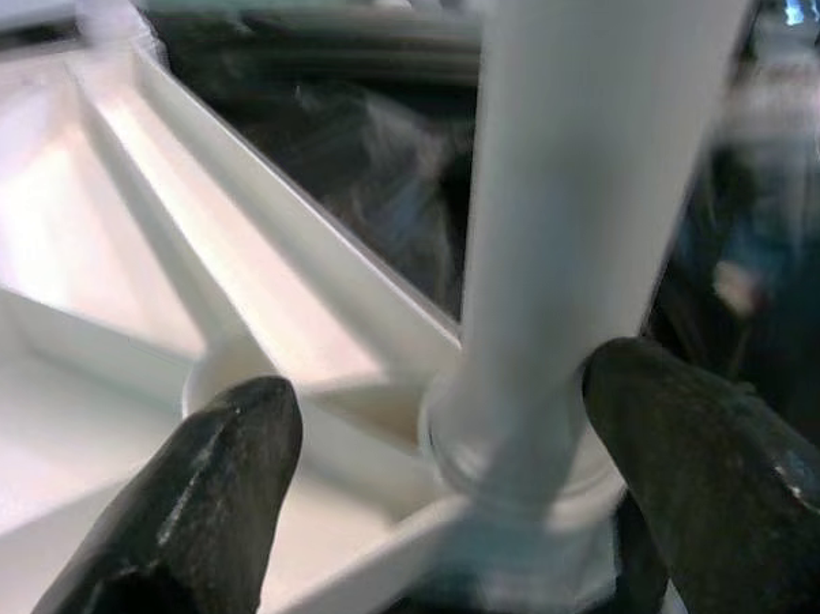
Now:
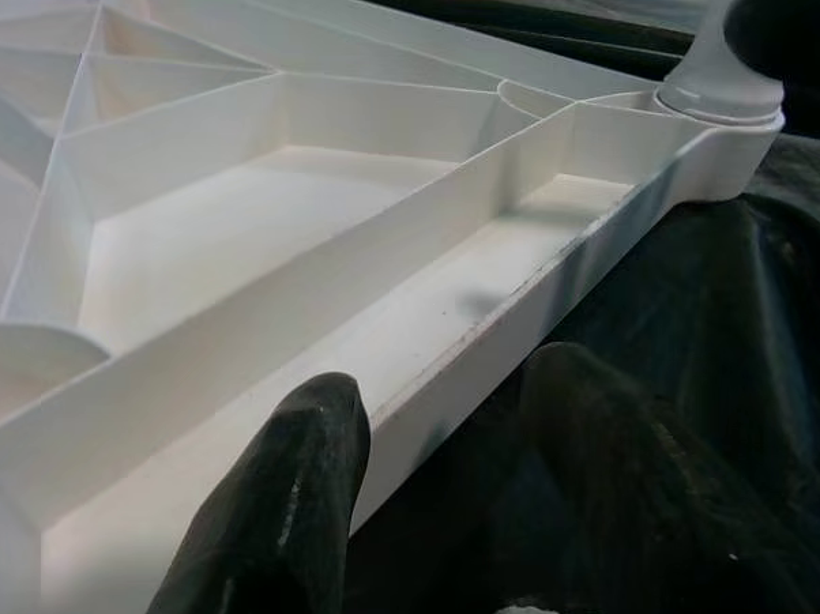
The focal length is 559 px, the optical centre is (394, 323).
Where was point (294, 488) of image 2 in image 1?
on the gripper
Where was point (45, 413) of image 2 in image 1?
out of view
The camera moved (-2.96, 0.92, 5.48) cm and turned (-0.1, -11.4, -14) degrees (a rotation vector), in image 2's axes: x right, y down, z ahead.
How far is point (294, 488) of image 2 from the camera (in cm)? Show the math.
Match in image 1: it moves with the camera, so can't triangulate
Depth: about 6.5 cm
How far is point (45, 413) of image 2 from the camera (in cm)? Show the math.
Match in image 1: out of view, so can't triangulate
Depth: about 10.2 cm
